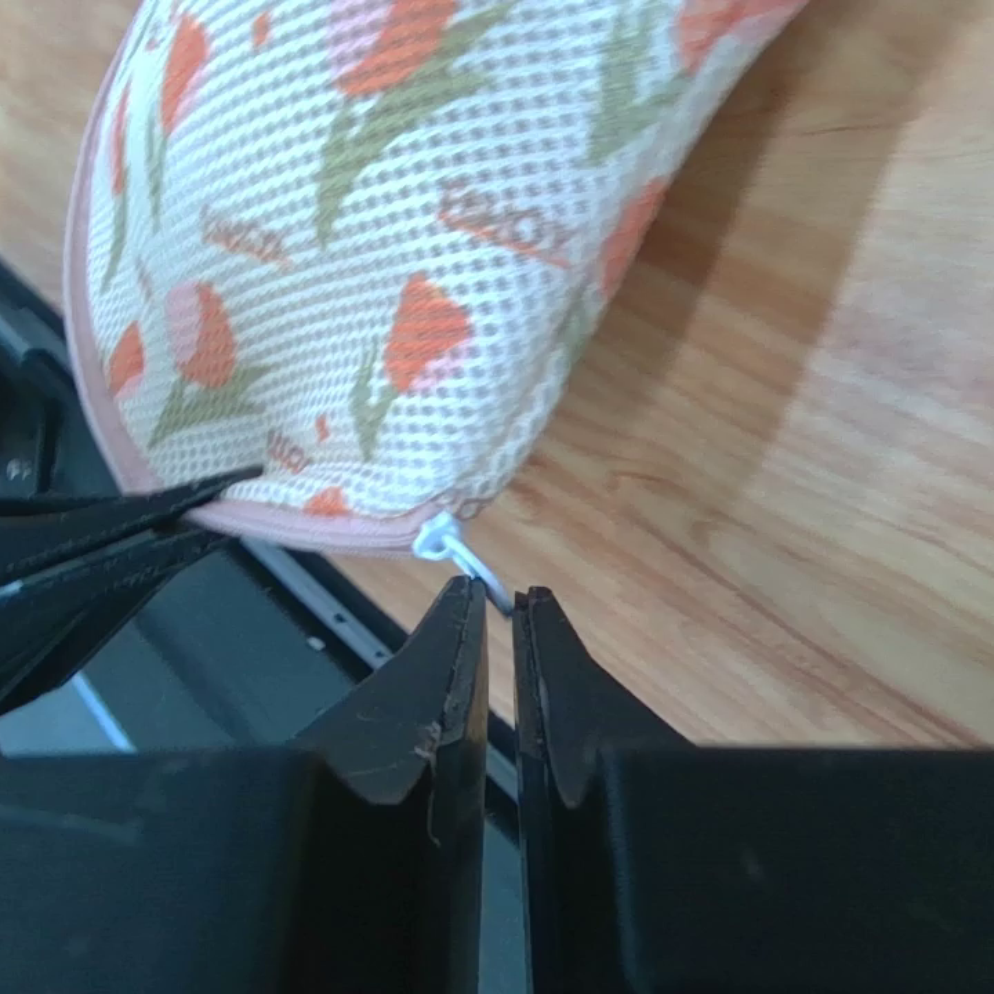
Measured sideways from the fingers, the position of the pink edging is 2.4 centimeters left.
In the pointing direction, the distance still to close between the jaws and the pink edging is 1.6 centimeters.
